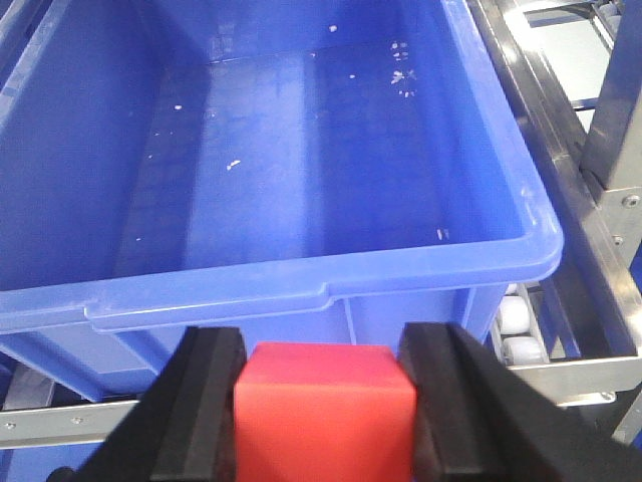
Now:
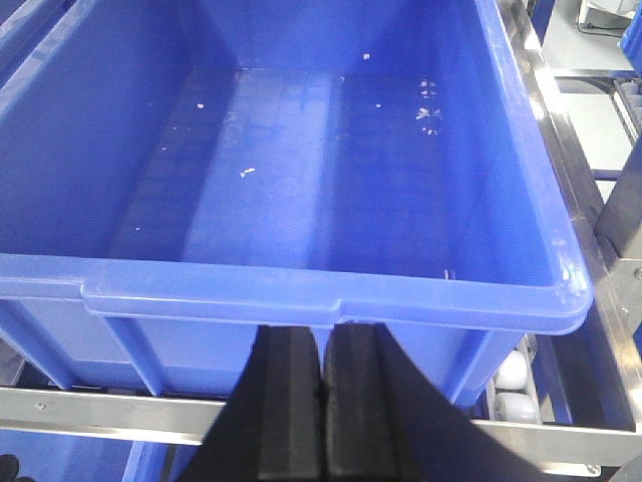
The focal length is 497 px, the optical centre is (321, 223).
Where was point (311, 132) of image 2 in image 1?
[290, 114]
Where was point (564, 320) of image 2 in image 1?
[538, 267]
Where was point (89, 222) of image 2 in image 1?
[90, 242]
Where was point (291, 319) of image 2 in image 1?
[283, 308]
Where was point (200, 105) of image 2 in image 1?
[177, 107]
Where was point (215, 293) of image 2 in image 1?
[208, 296]
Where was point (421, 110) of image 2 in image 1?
[396, 74]
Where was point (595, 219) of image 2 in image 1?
[580, 154]
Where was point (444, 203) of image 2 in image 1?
[430, 163]
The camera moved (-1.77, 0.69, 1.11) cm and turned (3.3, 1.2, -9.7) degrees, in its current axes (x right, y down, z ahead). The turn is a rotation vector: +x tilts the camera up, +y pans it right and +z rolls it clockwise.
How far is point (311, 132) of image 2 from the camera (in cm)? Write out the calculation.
Same point in image 1: (290, 114)
Lens distortion: small
Corrected for the turn = (290, 114) rotated by (-3.3, -1.2, 9.7) degrees = (296, 139)
Shift in x = 296 − 311 = -15 px
Pixels from centre = 296 − 321 = -25 px
Depth = (focal length × move right − pixels from centre × move ahead) ÷ shift = (497 × (-1.77) − (-25) × 1.11) ÷ (-15) = (-879.69 − (-27.75)) ÷ (-15) = -851.94 ÷ (-15) = 56.8 cm
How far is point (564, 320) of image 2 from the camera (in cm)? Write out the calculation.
Same point in image 1: (538, 267)
Lens distortion: small
Corrected for the turn = (538, 267) rotated by (-3.3, -1.2, 9.7) degrees = (515, 331)
Shift in x = 515 − 564 = -49 px
Pixels from centre = 515 − 321 = 194 px
Depth = (focal length × move right − pixels from centre × move ahead) ÷ shift = (497 × (-1.77) − 194 × 1.11) ÷ (-49) = (-879.69 − 215.34) ÷ (-49) = -1095.03 ÷ (-49) = 22.3 cm
